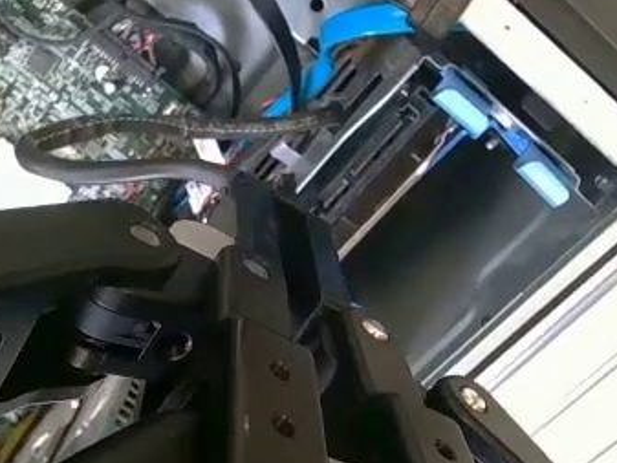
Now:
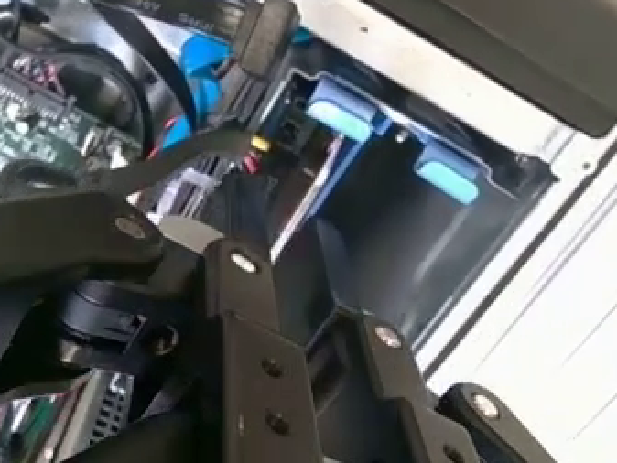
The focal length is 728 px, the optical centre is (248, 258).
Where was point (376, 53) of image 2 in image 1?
[511, 52]
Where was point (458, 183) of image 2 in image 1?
[553, 186]
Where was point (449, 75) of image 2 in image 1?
[571, 82]
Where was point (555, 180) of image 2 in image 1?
out of view
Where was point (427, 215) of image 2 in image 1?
[493, 225]
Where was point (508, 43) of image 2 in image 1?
out of view
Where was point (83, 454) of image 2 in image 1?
on the gripper
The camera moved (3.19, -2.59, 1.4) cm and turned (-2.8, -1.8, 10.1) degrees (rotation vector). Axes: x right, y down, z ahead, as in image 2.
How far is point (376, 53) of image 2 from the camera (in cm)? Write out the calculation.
Same point in image 1: (511, 52)
Lens distortion: small
With the camera's turn undone = (511, 52) rotated by (2.8, 1.8, -10.1) degrees = (497, -36)
Disparity in x = 497 - 376 = 121 px
Pixels from centre = 497 - 248 = 249 px
Depth = (focal length × move right - pixels from centre × move ahead) / disparity = (728 × 3.19 - 249 × 1.4) / 121 = (2322.32 - 348.6) / 121 = 1973.72 / 121 = 16.3 cm
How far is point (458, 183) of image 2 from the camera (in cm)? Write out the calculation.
Same point in image 1: (553, 186)
Lens distortion: small
With the camera's turn undone = (553, 186) rotated by (2.8, 1.8, -10.1) degrees = (562, 93)
Disparity in x = 562 - 458 = 104 px
Pixels from centre = 562 - 248 = 314 px
Depth = (focal length × move right - pixels from centre × move ahead) / disparity = (728 × 3.19 - 314 × 1.4) / 104 = (2322.32 - 439.6) / 104 = 1882.72 / 104 = 18.1 cm
